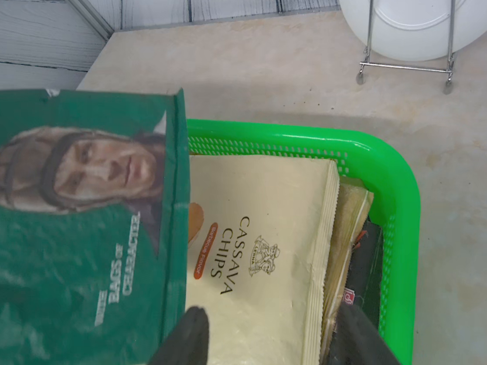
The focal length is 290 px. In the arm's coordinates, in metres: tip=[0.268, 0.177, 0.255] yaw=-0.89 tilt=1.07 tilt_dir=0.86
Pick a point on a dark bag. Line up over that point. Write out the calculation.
Dark bag: at (363, 264)
Where the gripper would land: (350, 336)
Gap right in the picture ~ 0.024 m
Gap up in the picture ~ 0.047 m
Picture right, in the arm's axes = (cos(yaw), sin(yaw)) = (cos(-0.89), sin(-0.89)) = (0.629, -0.777)
Picture up, in the arm's axes = (-sin(yaw), cos(yaw)) = (0.777, 0.629)
Move = gap right * picture right + gap up * picture up = 0.024 * (0.629, -0.777) + 0.047 * (0.777, 0.629) = (0.052, 0.011) m
New position = tip + move = (0.268, 0.177) + (0.052, 0.011) = (0.320, 0.188) m
Length of the move = sqrt(0.052**2 + 0.011**2) = 0.053 m
Lined up to begin with (within 0.02 m)? 0.053 >= 0.02, so no
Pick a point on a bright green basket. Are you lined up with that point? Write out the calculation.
Bright green basket: at (403, 182)
Where the gripper would land: (350, 336)
Gap right in the picture ~ 0.067 m
Gap up in the picture ~ 0.104 m
Picture right, in the arm's axes = (cos(yaw), sin(yaw)) = (cos(-0.89), sin(-0.89)) = (0.629, -0.777)
Picture up, in the arm's axes = (-sin(yaw), cos(yaw)) = (0.777, 0.629)
Move = gap right * picture right + gap up * picture up = 0.067 * (0.629, -0.777) + 0.104 * (0.777, 0.629) = (0.123, 0.013) m
New position = tip + move = (0.268, 0.177) + (0.123, 0.013) = (0.391, 0.190) m
Length of the move = sqrt(0.123**2 + 0.013**2) = 0.124 m
Lined up (within 0.02 m)? 0.124 >= 0.02, so no
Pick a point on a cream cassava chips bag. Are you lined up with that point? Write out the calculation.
Cream cassava chips bag: at (268, 250)
Where the gripper would land: (350, 336)
Gap right in the picture ~ -0.053 m
Gap up in the picture ~ 0.057 m
Picture right, in the arm's axes = (cos(yaw), sin(yaw)) = (cos(-0.89), sin(-0.89)) = (0.629, -0.777)
Picture up, in the arm's axes = (-sin(yaw), cos(yaw)) = (0.777, 0.629)
Move = gap right * picture right + gap up * picture up = -0.053 * (0.629, -0.777) + 0.057 * (0.777, 0.629) = (0.011, 0.077) m
New position = tip + move = (0.268, 0.177) + (0.011, 0.077) = (0.279, 0.254) m
Length of the move = sqrt(0.011**2 + 0.077**2) = 0.078 m
Lined up (within 0.02 m)? 0.078 >= 0.02, so no
